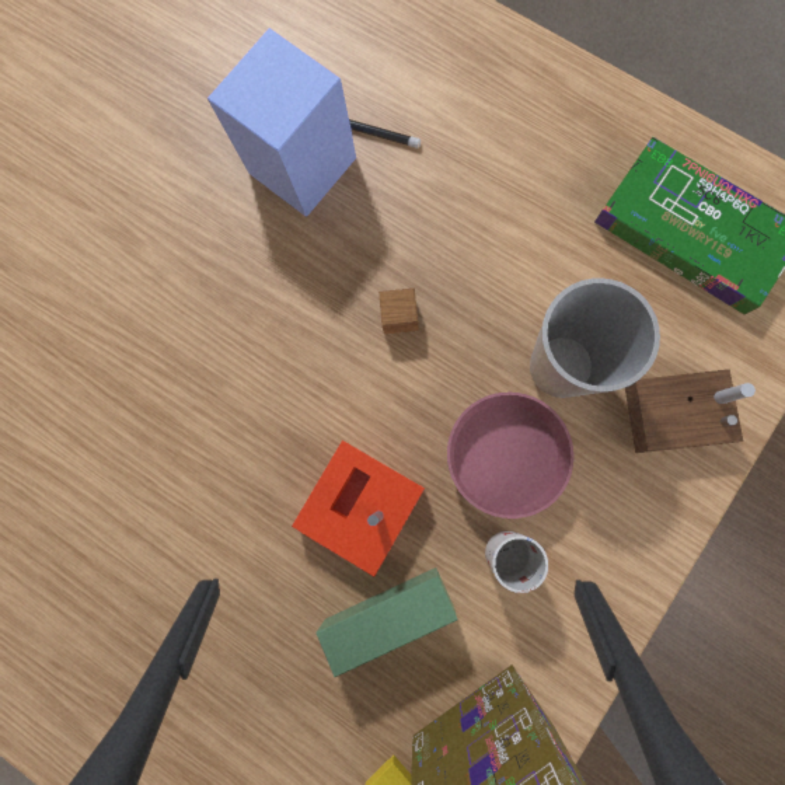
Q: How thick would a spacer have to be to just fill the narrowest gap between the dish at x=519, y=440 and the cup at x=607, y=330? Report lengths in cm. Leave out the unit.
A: 1.0
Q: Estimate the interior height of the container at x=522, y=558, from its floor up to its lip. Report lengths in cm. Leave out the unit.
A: 5.4
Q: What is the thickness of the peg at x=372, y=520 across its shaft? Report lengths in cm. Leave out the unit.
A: 0.7
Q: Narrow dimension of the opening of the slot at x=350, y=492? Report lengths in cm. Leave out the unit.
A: 1.4
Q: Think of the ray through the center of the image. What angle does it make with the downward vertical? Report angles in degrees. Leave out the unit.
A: 9
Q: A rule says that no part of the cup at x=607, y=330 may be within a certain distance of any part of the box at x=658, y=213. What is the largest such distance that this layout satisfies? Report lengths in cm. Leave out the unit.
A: 8.2
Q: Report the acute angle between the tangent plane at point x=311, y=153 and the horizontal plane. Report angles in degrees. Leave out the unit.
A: 90
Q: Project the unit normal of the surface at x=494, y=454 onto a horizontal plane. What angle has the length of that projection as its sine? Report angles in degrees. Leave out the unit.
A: 0
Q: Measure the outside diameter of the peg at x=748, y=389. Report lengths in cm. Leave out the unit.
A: 0.9
